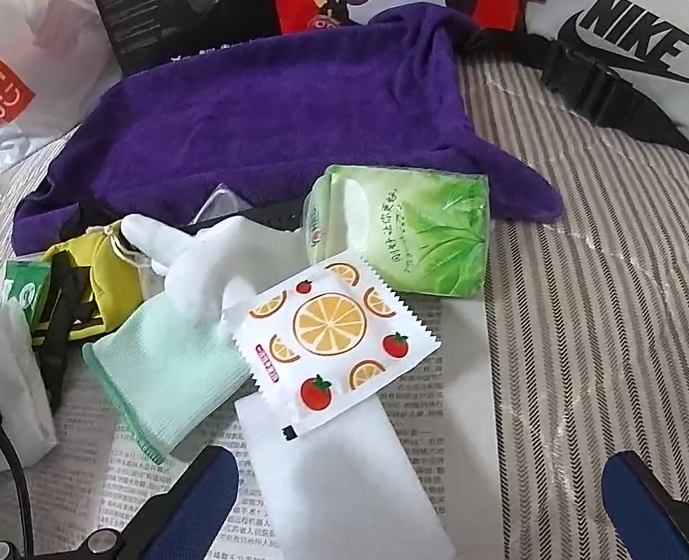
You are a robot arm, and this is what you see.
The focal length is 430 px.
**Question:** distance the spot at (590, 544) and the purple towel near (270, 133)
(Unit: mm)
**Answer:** Approx. 309mm.

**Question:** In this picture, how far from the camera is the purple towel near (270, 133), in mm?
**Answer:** Approx. 299mm.

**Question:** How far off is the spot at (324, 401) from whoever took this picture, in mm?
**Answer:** Approx. 140mm.

